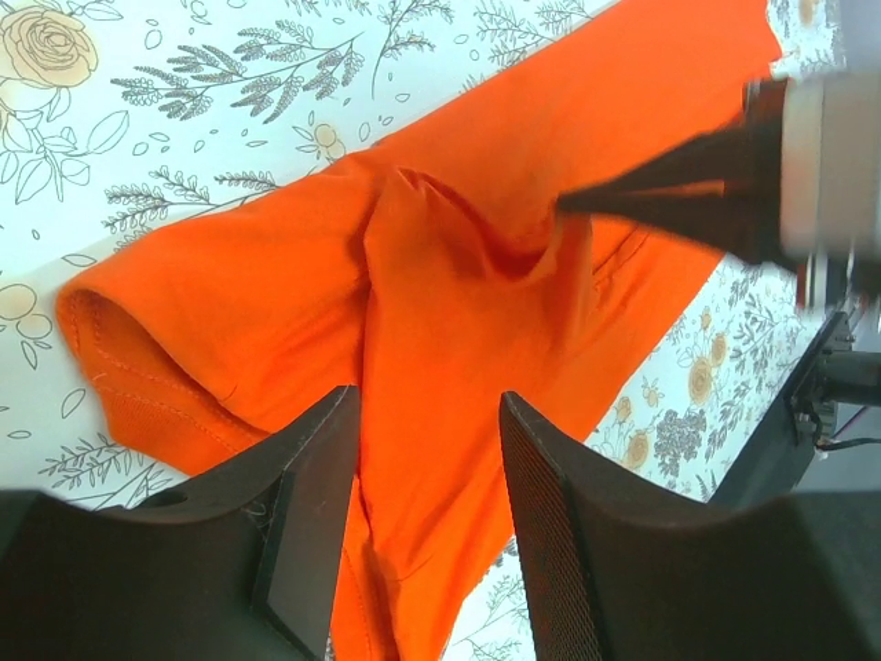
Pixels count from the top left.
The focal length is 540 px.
### How far in front of the end effector tip, along its axis, is the orange cloth at column 415, row 274?
11.0cm

### how far sideways is the orange cloth at column 415, row 274 from the tool tip
left by 0.6cm

